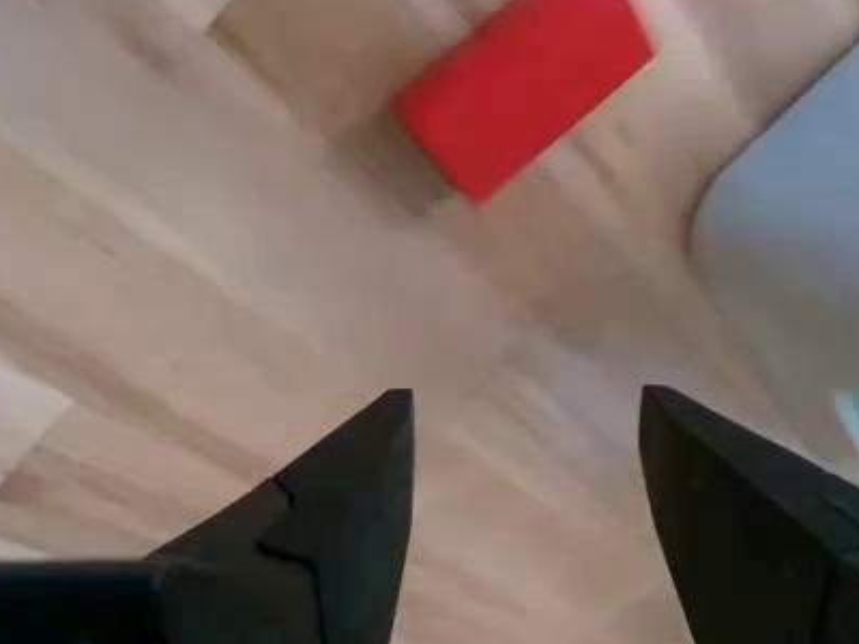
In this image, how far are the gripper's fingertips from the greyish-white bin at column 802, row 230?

103 mm

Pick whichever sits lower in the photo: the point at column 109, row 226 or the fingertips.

the fingertips

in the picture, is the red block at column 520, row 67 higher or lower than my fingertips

higher

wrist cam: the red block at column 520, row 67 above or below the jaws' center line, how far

up by 49 mm

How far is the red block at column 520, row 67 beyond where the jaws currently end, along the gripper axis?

74 mm

